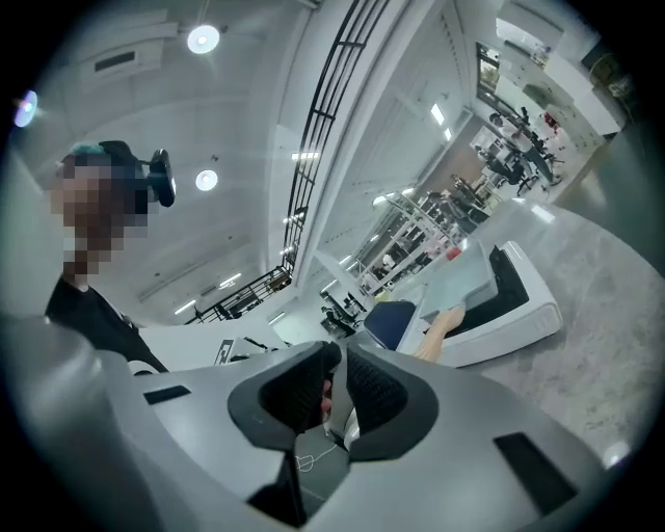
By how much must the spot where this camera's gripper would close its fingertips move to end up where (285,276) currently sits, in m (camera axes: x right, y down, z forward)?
(-1.607, 0.290, 4.863)

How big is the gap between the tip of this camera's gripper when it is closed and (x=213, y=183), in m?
3.97

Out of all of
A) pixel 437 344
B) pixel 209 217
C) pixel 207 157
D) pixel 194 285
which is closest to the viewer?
pixel 437 344

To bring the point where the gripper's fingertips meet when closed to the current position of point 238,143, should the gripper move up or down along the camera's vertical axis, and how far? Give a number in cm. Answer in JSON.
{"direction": "up", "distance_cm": 275.4}

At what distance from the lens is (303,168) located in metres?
2.66

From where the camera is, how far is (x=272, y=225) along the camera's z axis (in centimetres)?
488.9

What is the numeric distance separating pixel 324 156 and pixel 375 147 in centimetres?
98.4

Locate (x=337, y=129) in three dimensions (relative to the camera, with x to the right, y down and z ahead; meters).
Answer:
(0.030, -1.815, 1.694)

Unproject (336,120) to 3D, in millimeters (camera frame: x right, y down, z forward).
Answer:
(16, -1928, 1627)

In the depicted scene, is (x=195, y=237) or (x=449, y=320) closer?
(x=449, y=320)

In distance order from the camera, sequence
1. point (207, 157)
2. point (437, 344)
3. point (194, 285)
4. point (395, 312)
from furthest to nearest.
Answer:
point (194, 285) > point (207, 157) > point (395, 312) > point (437, 344)

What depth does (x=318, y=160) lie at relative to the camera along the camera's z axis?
7.934 feet

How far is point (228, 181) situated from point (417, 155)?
4928 mm

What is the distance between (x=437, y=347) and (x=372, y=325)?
0.75 m

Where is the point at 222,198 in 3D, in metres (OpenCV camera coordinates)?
(-2.918, -1.759, 3.409)

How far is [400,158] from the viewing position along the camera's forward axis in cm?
308.0

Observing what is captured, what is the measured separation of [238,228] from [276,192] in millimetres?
1711

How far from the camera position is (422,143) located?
3.09m

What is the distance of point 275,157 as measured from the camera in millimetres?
3271

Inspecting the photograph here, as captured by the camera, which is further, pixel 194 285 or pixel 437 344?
pixel 194 285

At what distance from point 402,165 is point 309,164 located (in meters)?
2.43

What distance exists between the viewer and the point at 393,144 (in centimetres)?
254.2

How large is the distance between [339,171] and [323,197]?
1.835ft

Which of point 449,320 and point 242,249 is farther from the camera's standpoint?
point 242,249

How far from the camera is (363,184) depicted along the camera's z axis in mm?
2927

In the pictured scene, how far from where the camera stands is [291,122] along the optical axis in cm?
233.9

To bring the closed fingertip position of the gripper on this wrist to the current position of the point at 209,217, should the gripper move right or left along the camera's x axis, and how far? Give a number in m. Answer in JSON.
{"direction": "left", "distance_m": 3.397}
